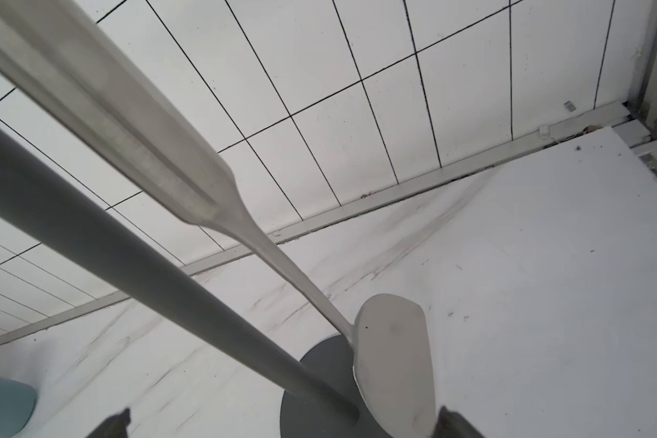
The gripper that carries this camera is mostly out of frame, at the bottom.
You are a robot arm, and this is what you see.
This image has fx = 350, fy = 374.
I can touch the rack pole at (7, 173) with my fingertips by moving 72 mm left, 59 mm up and 26 mm forward.
